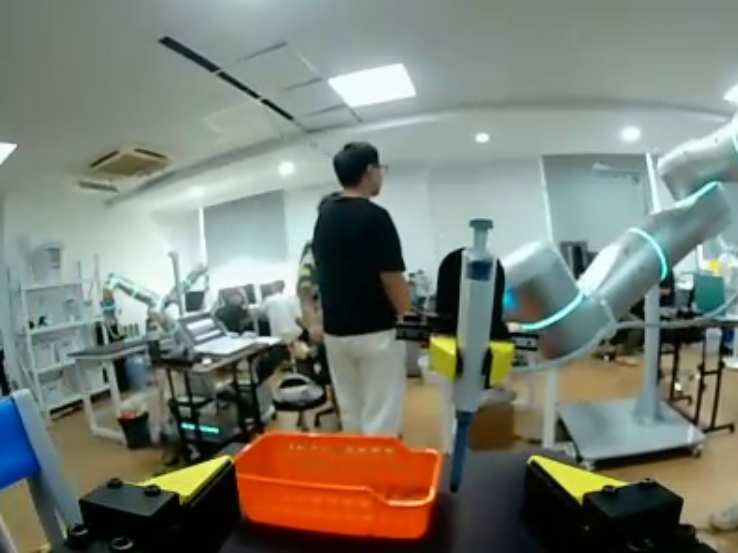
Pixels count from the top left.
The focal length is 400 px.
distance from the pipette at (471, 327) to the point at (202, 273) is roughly 12 ft
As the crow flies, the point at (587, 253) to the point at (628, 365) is 5 ft.
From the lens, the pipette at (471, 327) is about 1 ft away.
